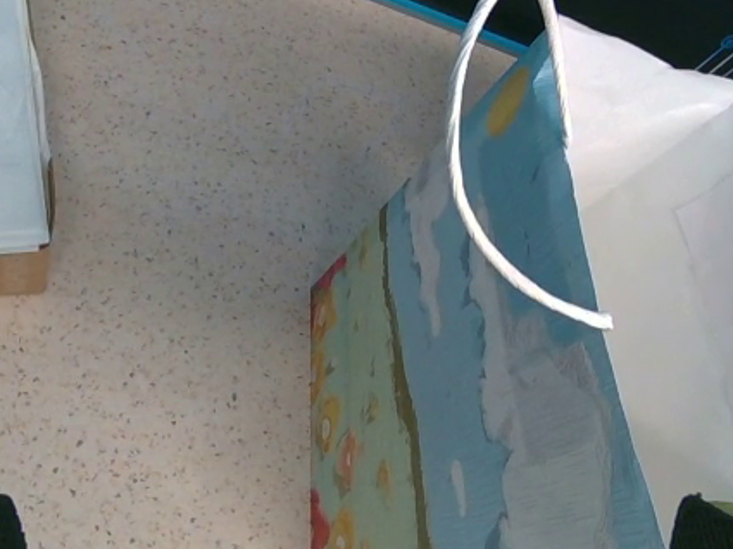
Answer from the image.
[request] Which image half, right or left, should the arm drop a lid in so it shares a side with the handle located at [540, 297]?
(1) right
(2) left
[reply] 1
[request] With columns numbered from the left edge, is the column shift that would bring the handle to the centre positive or negative?
(1) negative
(2) positive
[reply] 1
[request] Which way, left or right, should you tell someone standing behind the camera and facing the same way to turn so the bag located at [514, 442] is straight ahead?
(1) right
(2) left
[reply] 1
[request] For the bag located at [514, 442] to come late in a sideways sweep across the picture, which side should the sweep start on, right or left?
(1) right
(2) left
[reply] 2
